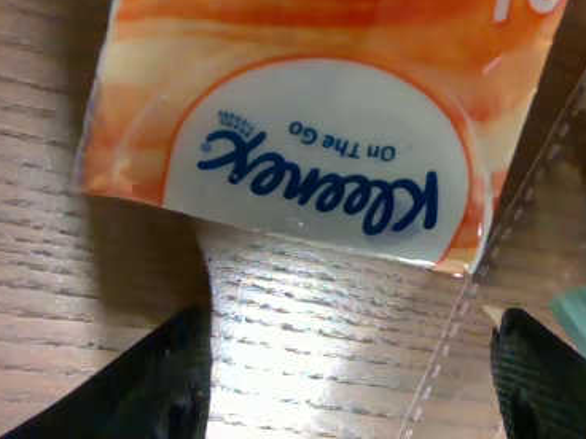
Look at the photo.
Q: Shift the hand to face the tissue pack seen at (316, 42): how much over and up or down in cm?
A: left 0.3 cm / up 5.8 cm
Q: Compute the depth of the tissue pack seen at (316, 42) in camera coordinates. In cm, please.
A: 5.6 cm
